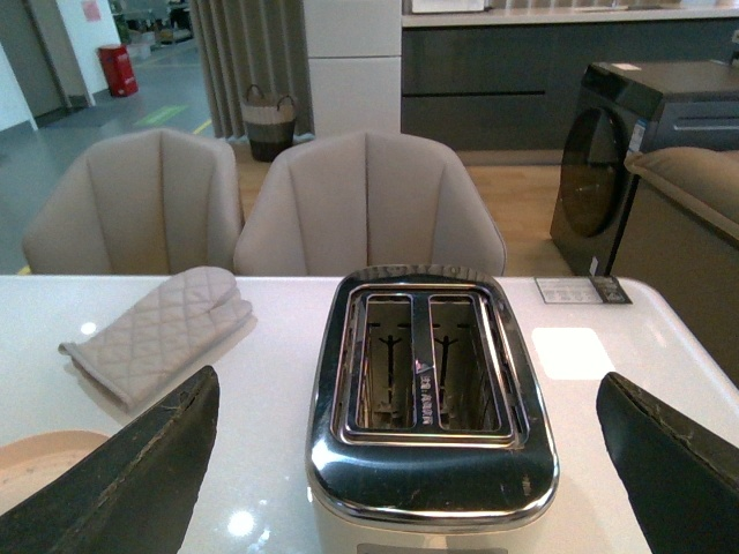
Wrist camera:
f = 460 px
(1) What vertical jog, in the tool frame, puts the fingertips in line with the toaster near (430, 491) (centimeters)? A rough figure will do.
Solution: 15 down
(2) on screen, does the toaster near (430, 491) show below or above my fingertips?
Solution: below
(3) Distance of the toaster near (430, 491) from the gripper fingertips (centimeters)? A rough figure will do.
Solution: 18
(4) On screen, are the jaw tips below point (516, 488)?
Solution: no
